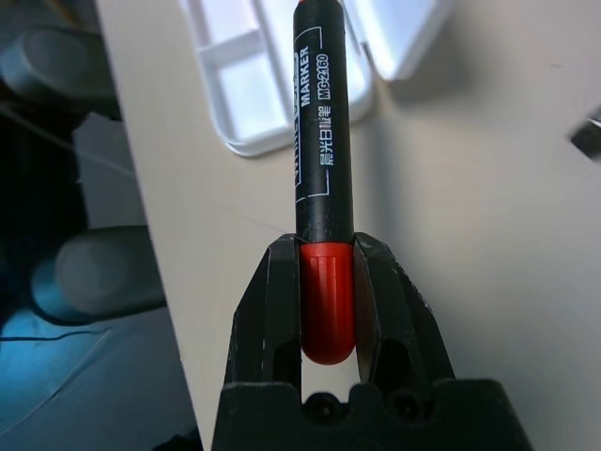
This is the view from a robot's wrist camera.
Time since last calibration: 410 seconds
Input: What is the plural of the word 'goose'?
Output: Geese
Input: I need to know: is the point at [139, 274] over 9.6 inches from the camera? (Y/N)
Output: Y
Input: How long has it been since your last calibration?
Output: 410 seconds
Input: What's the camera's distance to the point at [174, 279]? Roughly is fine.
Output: Approximately 8 inches
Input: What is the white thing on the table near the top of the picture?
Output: It is a white container with compartments.
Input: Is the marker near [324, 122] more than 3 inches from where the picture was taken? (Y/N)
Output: Y
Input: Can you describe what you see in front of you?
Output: A black marker with a red end is held between dark gripper fingers above a pale tabletop. A white compartmented container sits near the top of the view, and a small dark object is at the right edge. Beyond the table on the left are some blurry dark grey shapes and a bluish floor.
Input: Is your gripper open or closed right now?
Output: It is closed around an object.
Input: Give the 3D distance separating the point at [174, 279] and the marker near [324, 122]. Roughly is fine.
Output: Approximately 5 inches
